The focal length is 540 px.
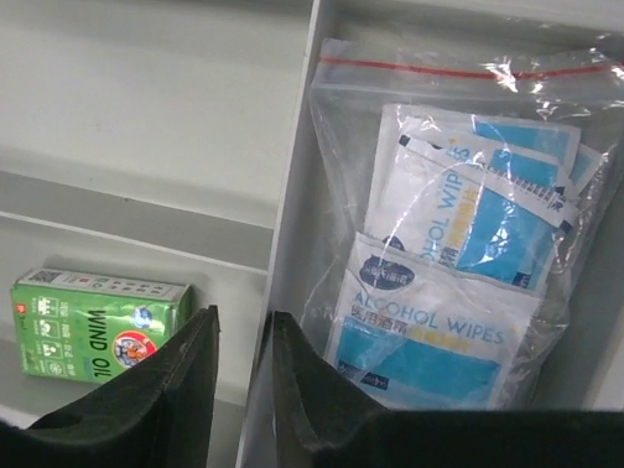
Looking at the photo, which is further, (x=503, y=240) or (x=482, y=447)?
(x=503, y=240)

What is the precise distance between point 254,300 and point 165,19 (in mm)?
89

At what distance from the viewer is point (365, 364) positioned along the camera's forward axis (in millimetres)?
162

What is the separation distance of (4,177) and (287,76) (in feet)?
0.329

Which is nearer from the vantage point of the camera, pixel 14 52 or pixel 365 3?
pixel 365 3

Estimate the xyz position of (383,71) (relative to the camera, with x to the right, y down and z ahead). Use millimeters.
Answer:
(18, -43, 144)

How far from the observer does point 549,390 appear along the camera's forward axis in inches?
5.89

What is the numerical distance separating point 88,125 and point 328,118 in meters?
0.077

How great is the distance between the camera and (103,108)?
164mm

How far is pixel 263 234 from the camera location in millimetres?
162

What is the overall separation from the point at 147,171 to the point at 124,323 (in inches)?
1.91

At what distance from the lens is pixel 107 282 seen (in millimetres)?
169

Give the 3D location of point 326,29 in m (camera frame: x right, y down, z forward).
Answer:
(0.003, -0.049, 0.131)

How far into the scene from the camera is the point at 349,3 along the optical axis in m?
0.127

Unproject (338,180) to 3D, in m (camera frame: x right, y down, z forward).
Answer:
(0.007, -0.015, 0.154)

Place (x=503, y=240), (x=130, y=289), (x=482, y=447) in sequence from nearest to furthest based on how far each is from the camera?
(x=482, y=447) < (x=503, y=240) < (x=130, y=289)

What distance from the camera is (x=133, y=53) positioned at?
0.518ft

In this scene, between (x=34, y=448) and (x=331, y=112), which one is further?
(x=331, y=112)

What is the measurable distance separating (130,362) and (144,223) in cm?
4.5

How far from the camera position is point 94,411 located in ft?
0.239

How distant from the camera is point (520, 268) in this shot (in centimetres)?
14.4

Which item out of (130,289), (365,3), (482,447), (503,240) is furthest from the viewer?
(130,289)

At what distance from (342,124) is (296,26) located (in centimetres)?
2.9
